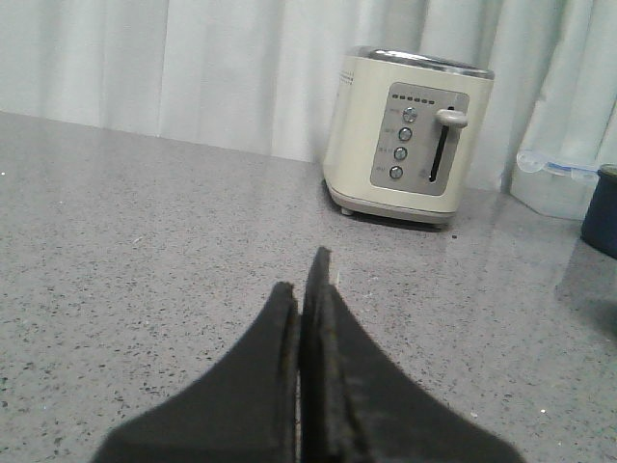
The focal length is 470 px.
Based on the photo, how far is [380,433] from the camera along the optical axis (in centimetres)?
5.6

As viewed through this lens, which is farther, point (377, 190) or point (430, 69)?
point (377, 190)

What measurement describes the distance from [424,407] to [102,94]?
0.761 metres

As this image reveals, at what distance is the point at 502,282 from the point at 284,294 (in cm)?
37.5

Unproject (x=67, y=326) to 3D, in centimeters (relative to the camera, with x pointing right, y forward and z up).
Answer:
(-13.7, 27.1, -6.5)

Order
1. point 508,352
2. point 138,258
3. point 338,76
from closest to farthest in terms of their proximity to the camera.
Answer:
point 508,352
point 138,258
point 338,76

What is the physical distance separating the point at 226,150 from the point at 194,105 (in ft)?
0.273

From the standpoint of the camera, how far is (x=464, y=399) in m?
0.267

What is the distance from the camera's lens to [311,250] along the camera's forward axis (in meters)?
0.426

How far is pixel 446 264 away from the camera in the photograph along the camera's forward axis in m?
0.446

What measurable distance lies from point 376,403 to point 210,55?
70.8 cm

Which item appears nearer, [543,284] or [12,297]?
[12,297]

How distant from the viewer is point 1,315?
10.63 inches

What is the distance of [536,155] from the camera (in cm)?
73.4

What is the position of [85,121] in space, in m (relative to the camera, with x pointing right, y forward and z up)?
(-0.343, 0.735, 0.140)

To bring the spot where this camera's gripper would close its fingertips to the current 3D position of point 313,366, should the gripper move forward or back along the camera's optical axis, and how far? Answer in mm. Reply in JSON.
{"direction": "back", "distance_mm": 25}

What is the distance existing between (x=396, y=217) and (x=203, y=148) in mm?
352

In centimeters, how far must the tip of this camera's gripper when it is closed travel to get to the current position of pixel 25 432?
15.6

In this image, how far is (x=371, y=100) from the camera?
0.481 m

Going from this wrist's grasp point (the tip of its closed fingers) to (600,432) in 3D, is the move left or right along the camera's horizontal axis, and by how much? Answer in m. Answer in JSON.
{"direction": "right", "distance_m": 0.158}

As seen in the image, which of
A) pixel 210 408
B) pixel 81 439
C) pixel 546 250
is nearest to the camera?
pixel 210 408

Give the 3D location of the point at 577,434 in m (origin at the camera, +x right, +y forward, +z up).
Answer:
(0.143, 0.254, -0.118)

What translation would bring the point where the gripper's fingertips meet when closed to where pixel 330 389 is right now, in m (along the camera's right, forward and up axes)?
(0.004, -0.047, 0.007)

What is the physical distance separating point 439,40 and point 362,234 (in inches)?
15.29

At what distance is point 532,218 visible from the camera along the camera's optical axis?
25.92 inches

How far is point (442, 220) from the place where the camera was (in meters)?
0.522

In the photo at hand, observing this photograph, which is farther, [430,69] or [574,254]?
[574,254]
